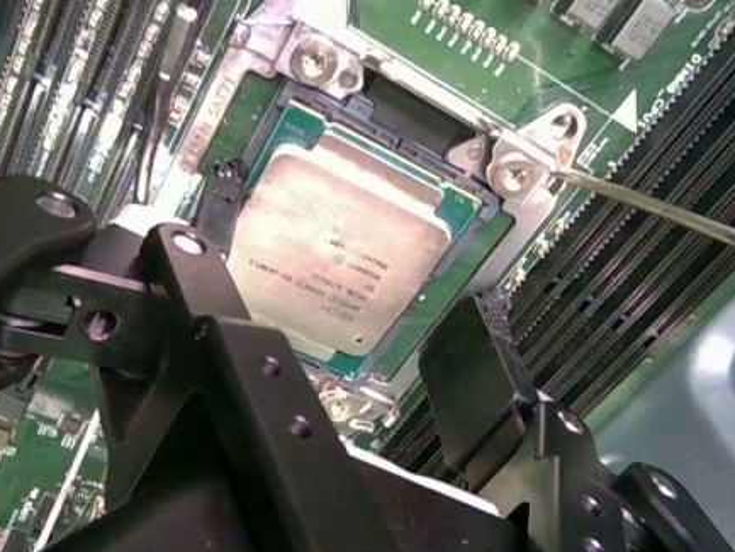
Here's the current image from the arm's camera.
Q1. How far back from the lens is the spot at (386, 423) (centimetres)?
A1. 17.3 centimetres

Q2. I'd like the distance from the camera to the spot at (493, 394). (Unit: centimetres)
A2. 12.7 centimetres

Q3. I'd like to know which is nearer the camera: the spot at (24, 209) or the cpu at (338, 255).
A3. the spot at (24, 209)

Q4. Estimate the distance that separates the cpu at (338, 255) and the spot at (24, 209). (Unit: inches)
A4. 2.6 inches

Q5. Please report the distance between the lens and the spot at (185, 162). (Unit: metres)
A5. 0.136 metres

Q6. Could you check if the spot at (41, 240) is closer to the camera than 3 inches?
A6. no

